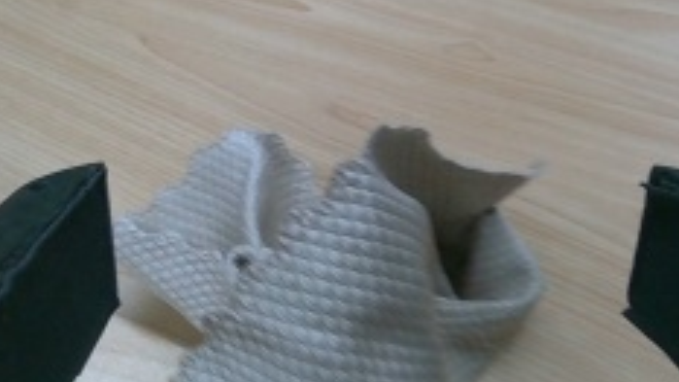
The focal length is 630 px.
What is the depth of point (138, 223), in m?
0.189
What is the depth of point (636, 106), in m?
0.243
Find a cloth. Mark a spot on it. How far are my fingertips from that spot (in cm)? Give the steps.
Where the fingertips would meet: pixel (366, 202), depth ≈ 11.2 cm
Cloth: pixel (354, 293), depth ≈ 11.7 cm
Forward = object depth - fingertip depth = 11.7 - 11.2 = 0.5 cm
Right of the fingertips ≈ -0.2 cm
Down from the fingertips ≈ 1.7 cm
Straight-line distance = √(forward² + right² + down²) = √(0.5² + (-0.2)² + 1.7²) = 1.8 cm
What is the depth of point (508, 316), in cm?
17.8
